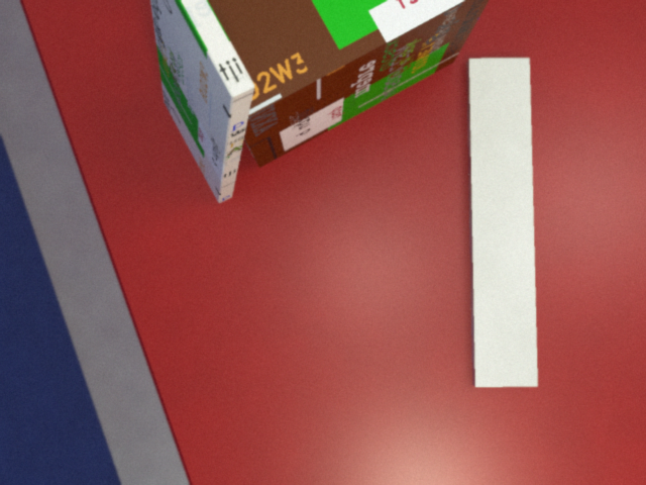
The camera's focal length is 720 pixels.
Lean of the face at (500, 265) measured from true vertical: 90 degrees
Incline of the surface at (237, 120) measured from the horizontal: 90 degrees
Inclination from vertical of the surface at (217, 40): 79 degrees
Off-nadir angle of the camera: 4 degrees
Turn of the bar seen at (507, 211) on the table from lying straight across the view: 90 degrees
